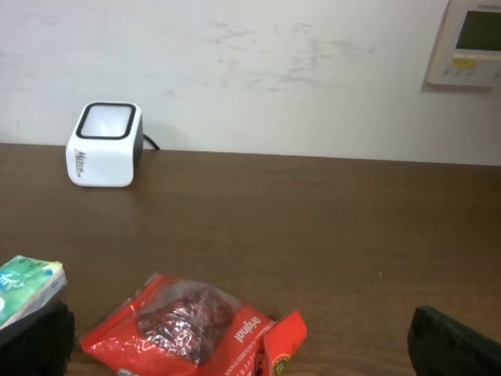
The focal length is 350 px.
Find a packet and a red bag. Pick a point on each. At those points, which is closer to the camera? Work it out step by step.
Packet: pixel (18, 287), depth: about 28.6 cm
Red bag: pixel (184, 339), depth: about 24.7 cm
Comparison: 24.7 < 28.6
Closer to the camera: red bag
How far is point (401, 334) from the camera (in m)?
0.303
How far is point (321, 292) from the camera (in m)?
0.341
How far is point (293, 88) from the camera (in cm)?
57.5
